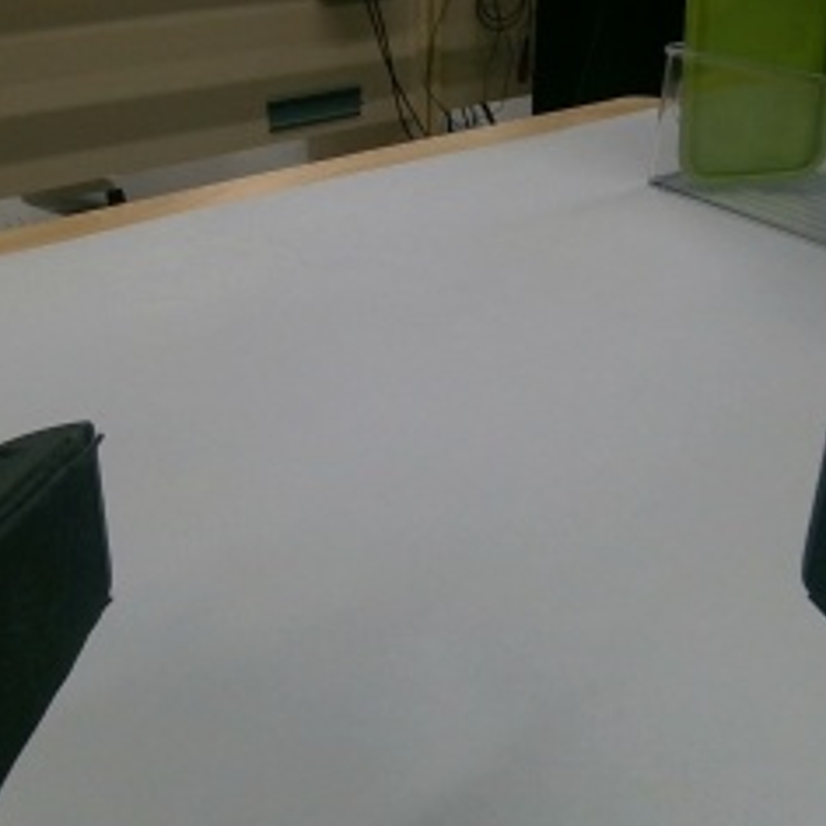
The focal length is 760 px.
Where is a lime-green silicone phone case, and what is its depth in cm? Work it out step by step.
Pixel: (754, 113)
Edges: (684, 82), (824, 82)
Size in the image = 824 - 684 = 140 px
Real size ≈ 6.8 cm
Distance from the camera = focal length · real size / size in the image = 760 · 6.8 / 140 = 36.9 cm
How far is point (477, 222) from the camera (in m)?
0.400
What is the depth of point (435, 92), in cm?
164.9
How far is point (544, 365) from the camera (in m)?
0.283
